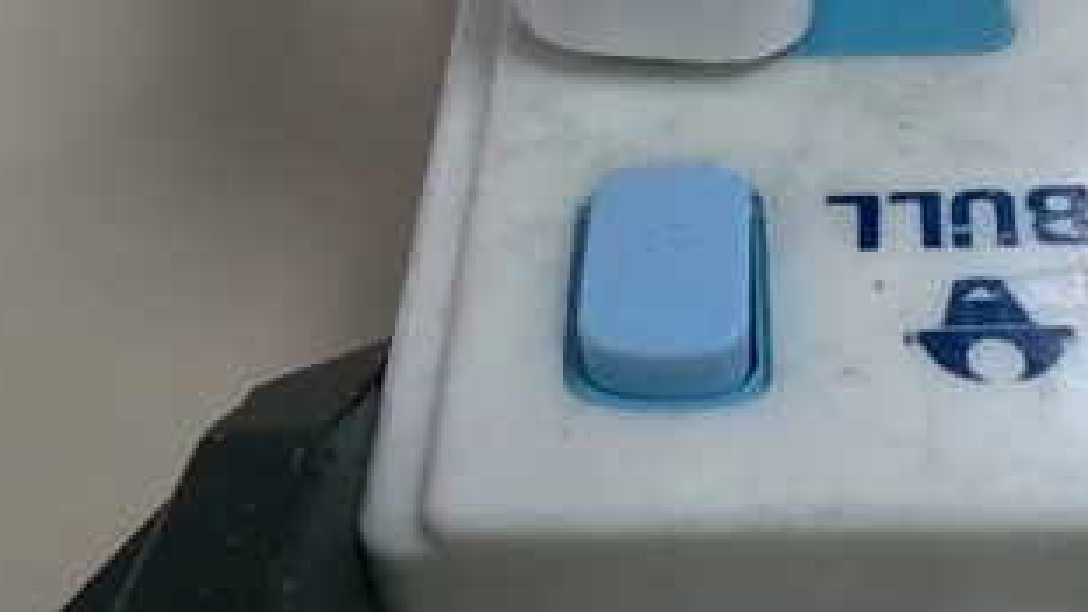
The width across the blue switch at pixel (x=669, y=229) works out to 0.012 meters.
